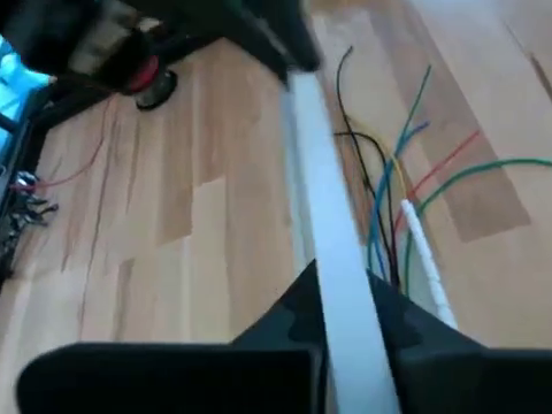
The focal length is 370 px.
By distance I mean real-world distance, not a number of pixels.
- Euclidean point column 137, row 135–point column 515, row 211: 0.414m.
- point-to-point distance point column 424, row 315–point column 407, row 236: 0.209m.
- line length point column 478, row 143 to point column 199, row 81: 0.331m.
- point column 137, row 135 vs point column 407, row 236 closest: Point column 407, row 236.
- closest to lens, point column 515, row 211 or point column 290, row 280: Point column 515, row 211.
